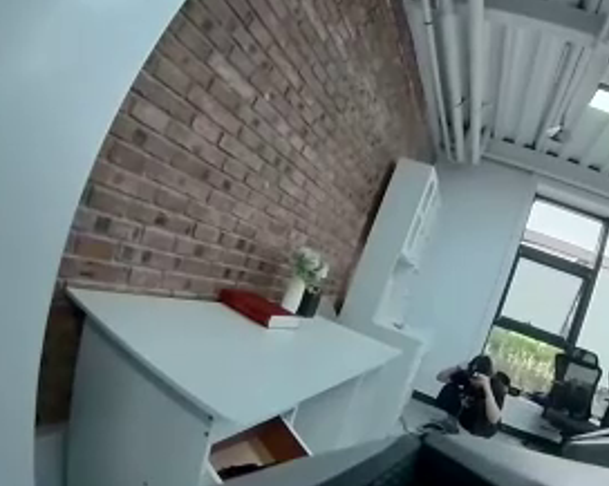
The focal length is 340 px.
As the crow flies, the surface at x=211, y=108 to the surface at x=596, y=72 is 2.35 m.
Checking the surface at x=469, y=122 against the surface at x=213, y=45, the one with less depth is the surface at x=213, y=45.
Of the two, the surface at x=305, y=276 and the surface at x=211, y=108, the one nearest the camera is the surface at x=211, y=108.
The camera sees the surface at x=451, y=417 at a depth of 2.30 m.
Ranking the surface at x=148, y=195 and the surface at x=596, y=72 by depth, the farther comes out as the surface at x=596, y=72.
Measured in 3D, the distance from the surface at x=305, y=276 to the surface at x=451, y=417 is 1.87 m.
The distance of the surface at x=148, y=195 from the surface at x=469, y=122 is about 2.66 m.
